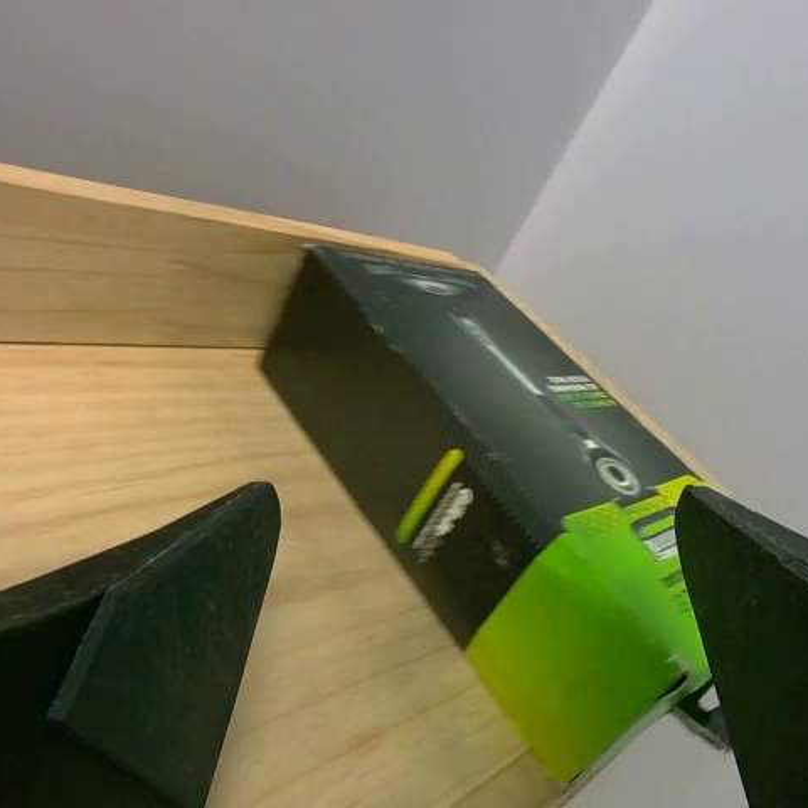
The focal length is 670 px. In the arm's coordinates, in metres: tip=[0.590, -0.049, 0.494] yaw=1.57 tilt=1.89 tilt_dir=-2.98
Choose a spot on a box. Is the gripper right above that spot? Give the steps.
Box: at (519, 495)
Spot straight below the gripper: (362, 651)
Gap right in the image ≈ 0.022 m
Gap up in the image ≈ 0.023 m
Image right, in the arm's axes = (cos(yaw), sin(yaw)) = (cos(1.57), sin(1.57)) = (0.001, 1.000)
Image up, in the arm's axes = (-sin(yaw), cos(yaw)) = (-1.000, 0.001)
Move = gap right · image right + gap up · image up = 0.022 · (0.001, 1.000) + 0.023 · (-1.000, 0.001) = (-0.023, 0.022) m
New position = tip + move = (0.590, -0.049) + (-0.023, 0.022) = (0.567, -0.027) m
Distance to move = √((-0.023)² + 0.022²) = 0.032 m
Lined up (within 0.02 m)? 0.032 ≥ 0.02, so no
